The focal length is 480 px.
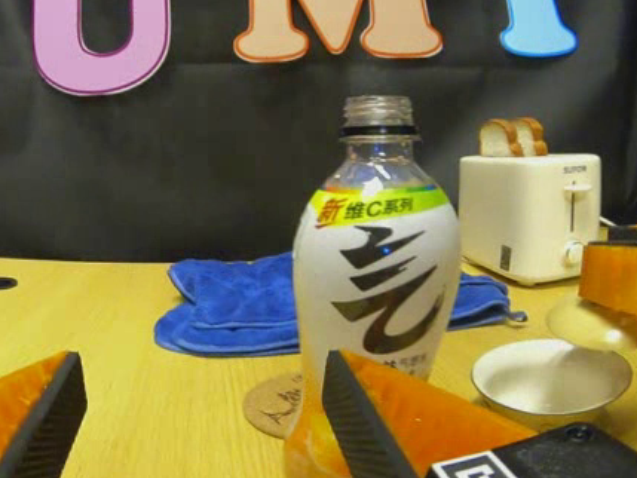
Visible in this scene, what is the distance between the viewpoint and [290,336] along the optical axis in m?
0.409

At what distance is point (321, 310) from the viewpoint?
0.174 meters

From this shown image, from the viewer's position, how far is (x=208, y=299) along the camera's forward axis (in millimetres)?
449

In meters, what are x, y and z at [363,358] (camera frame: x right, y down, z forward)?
(0.016, 0.045, 0.155)

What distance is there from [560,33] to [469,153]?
0.336 meters

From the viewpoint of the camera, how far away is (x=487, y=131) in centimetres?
58.0

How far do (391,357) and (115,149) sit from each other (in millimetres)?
660

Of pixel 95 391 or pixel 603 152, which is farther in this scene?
pixel 603 152

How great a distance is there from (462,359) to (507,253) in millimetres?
212

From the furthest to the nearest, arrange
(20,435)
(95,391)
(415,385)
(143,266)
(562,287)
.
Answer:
(143,266)
(562,287)
(95,391)
(415,385)
(20,435)

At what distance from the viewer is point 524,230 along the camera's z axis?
496 millimetres

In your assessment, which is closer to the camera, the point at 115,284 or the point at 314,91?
the point at 115,284

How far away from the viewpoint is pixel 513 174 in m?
0.504

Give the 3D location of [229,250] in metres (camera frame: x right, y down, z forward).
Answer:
(-0.143, 0.022, 0.760)

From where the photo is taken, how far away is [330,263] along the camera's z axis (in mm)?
166

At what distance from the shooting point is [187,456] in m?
0.244

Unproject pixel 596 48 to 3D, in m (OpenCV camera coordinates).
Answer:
(0.569, -0.370, 0.746)

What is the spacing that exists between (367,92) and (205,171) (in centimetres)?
29.8

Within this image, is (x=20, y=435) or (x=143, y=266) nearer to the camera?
(x=20, y=435)

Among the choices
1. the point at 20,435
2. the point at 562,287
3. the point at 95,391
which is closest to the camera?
the point at 20,435

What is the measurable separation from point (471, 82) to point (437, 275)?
0.698 metres

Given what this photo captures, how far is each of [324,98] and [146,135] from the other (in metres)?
0.294

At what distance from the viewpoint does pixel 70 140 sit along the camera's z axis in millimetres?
675
